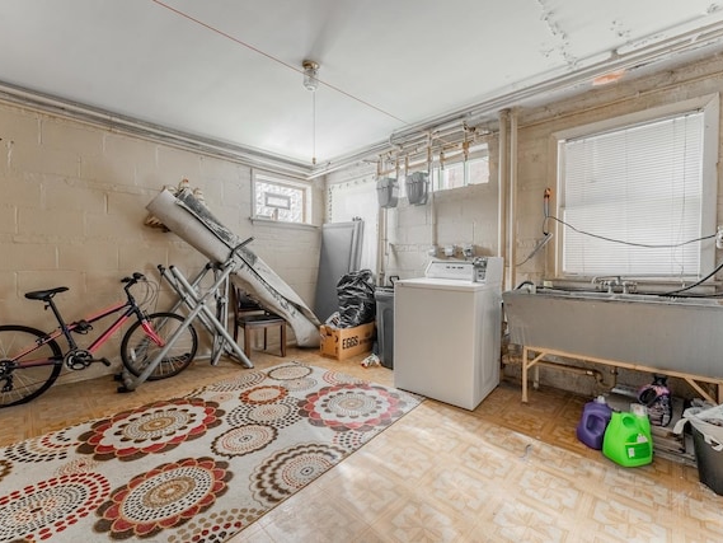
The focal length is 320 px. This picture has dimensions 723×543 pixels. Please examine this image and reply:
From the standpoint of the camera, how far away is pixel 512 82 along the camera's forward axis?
2615mm

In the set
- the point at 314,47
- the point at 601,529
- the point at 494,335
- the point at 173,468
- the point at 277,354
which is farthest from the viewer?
the point at 277,354

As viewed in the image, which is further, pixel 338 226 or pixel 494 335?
pixel 338 226

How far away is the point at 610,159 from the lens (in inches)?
104

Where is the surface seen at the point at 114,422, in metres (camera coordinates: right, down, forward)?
(-1.76, 1.09, 2.37)

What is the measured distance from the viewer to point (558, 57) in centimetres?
228

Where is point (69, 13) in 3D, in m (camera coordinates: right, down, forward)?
(-1.68, -1.48, 1.92)

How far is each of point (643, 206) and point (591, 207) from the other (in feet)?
1.14

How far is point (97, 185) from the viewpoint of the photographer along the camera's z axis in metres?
3.26

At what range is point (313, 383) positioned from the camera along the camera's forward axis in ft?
10.0

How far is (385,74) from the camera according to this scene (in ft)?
8.21

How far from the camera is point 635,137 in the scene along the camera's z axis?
2516mm

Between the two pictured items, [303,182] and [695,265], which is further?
[303,182]

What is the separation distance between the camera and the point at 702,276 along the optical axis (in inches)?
88.7

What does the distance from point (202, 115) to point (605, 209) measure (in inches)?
149

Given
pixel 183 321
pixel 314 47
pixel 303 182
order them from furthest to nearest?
pixel 303 182, pixel 183 321, pixel 314 47

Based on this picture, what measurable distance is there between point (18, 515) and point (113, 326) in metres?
1.74

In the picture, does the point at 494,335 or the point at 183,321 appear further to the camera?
the point at 183,321

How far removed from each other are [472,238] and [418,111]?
54.8 inches

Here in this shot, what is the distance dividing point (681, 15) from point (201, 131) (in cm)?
408

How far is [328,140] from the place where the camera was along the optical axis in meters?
3.87

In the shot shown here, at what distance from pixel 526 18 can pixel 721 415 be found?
2.47 meters

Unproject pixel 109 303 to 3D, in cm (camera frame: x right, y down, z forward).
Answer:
(-254, 32, 335)
